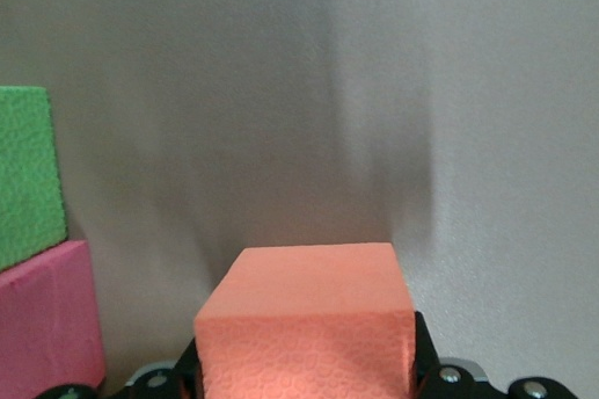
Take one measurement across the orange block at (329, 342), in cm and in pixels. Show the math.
True size ≈ 5.7 cm
Opposite edges: (197, 342), (414, 342)
Size in pixels = 414 − 197 = 217 px
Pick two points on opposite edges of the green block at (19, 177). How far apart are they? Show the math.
True size ≈ 6.1 cm
Opposite edges: (19, 87), (19, 262)
Size in pixels = 262 − 87 = 175 px
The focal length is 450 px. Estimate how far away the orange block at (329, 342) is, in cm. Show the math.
Distance from the camera = focal length × true size / size in pixels = 450 × 5.7 / 217 = 11.8 cm
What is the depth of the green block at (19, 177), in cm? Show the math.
Distance from the camera = focal length × true size / size in pixels = 450 × 6.1 / 175 = 15.7 cm
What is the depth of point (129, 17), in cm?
16.8
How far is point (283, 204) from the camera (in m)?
0.18
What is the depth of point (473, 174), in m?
0.18
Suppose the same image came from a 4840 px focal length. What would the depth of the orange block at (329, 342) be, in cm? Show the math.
Distance from the camera = focal length × true size / size in pixels = 4840 × 5.7 / 217 = 127.1 cm
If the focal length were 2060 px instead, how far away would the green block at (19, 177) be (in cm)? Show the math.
Distance from the camera = focal length × true size / size in pixels = 2060 × 6.1 / 175 = 71.8 cm
